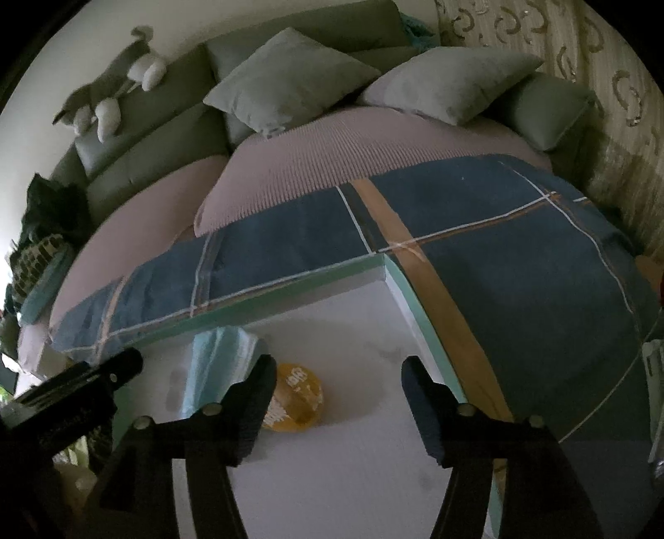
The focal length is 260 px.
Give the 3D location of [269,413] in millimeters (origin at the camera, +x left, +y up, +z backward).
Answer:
(44, -79, -151)

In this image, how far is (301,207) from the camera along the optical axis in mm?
324

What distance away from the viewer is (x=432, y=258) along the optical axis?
219 millimetres

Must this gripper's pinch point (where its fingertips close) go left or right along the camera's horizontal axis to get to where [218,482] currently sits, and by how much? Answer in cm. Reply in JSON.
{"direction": "left", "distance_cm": 3.1}

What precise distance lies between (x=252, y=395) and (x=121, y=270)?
52.0 cm

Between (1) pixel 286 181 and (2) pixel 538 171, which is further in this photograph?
(1) pixel 286 181

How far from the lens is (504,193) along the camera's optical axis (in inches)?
9.71

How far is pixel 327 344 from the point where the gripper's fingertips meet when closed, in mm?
66

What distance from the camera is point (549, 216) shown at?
0.20 m

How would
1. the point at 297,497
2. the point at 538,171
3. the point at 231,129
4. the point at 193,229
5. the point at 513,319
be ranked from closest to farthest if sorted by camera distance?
the point at 297,497 → the point at 513,319 → the point at 538,171 → the point at 193,229 → the point at 231,129

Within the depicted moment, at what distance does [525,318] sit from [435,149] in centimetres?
32.8

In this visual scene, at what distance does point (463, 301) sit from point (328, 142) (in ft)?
1.36

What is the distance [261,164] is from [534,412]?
1.849ft

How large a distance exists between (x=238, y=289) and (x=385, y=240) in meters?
0.16

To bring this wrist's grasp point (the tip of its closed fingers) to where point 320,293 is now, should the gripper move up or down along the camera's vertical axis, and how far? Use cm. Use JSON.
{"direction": "up", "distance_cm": 3.6}

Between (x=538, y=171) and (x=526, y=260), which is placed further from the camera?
(x=538, y=171)

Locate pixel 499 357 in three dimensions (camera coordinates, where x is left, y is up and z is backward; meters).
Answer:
(-0.118, -0.047, -0.154)

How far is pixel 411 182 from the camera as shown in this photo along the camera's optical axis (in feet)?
1.00

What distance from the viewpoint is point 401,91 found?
1.432 ft

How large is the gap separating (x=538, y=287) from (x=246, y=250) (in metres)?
0.31

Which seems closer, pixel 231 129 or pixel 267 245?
pixel 267 245

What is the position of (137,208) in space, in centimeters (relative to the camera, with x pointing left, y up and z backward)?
(61.3, 26.0, -57.5)

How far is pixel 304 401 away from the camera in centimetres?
15.4

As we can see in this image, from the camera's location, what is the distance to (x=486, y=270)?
19.7 centimetres

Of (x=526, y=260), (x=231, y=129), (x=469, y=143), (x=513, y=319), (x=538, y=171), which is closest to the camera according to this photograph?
(x=513, y=319)

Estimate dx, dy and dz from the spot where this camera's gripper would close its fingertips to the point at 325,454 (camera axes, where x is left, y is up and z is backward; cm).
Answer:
(0.9, -7.2, -1.7)

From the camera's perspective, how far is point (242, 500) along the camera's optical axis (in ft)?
0.43
